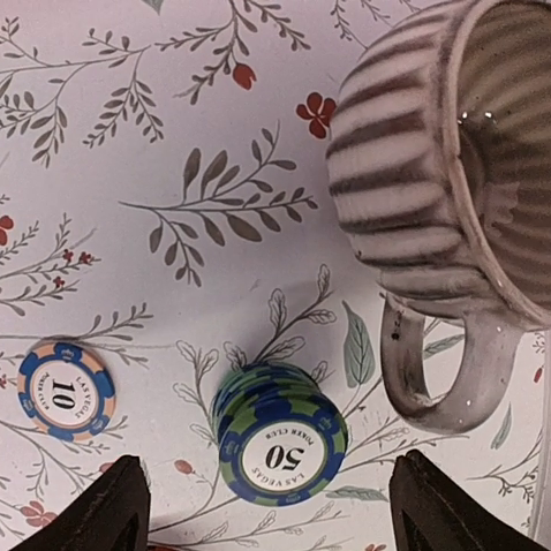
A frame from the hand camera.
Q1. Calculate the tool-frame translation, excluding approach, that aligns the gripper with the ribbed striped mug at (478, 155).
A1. Right by 8.6 centimeters; up by 7.2 centimeters.

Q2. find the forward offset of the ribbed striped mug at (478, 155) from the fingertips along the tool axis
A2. 8.3 centimeters.

